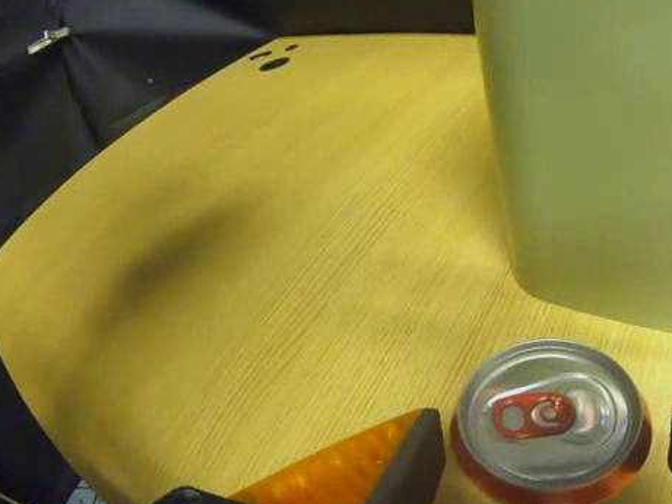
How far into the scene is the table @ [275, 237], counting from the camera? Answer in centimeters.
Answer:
Approximately 37.6 cm
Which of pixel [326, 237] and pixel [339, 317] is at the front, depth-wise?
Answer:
Pixel [339, 317]
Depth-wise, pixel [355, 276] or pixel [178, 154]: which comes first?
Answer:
Pixel [355, 276]
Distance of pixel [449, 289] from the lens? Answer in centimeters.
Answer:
Approximately 27.9 cm
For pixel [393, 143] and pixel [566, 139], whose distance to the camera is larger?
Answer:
Pixel [393, 143]
